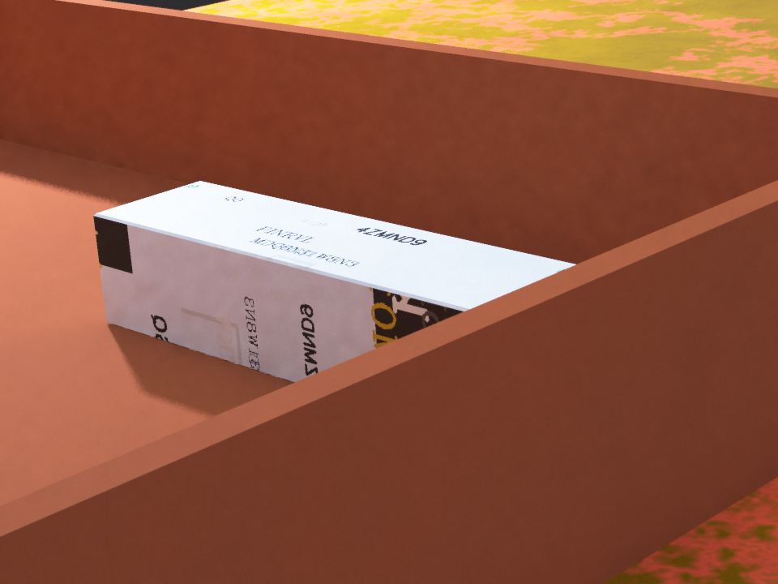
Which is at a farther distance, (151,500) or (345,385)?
(345,385)

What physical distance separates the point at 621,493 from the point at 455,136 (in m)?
0.25

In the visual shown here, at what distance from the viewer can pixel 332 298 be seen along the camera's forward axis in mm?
511

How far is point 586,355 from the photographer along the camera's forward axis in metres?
0.39

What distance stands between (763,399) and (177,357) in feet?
0.65

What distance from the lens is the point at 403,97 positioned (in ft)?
2.13

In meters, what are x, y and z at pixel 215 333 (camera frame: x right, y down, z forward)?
(-0.054, 0.013, 0.555)

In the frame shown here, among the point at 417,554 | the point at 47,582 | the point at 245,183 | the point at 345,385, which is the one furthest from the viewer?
the point at 245,183

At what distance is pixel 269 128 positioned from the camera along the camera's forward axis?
709 millimetres

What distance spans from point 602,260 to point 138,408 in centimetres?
17.9

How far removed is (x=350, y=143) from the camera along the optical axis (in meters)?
0.68

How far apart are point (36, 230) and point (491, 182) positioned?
0.631 ft

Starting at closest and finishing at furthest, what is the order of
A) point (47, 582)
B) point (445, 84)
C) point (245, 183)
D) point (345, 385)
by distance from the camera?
point (47, 582), point (345, 385), point (445, 84), point (245, 183)

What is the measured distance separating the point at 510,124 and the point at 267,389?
144 millimetres

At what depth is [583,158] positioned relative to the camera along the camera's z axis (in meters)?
0.60

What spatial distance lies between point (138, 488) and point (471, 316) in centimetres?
9.3

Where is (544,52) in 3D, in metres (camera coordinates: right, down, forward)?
(0.085, -0.132, 0.979)

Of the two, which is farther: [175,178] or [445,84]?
[175,178]

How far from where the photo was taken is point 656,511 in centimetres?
42.4

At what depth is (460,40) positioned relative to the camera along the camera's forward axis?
102.6 cm

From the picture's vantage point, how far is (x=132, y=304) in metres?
0.58

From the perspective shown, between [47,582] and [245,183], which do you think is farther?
[245,183]

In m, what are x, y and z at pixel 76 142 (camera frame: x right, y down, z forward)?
(-0.142, -0.068, 0.810)
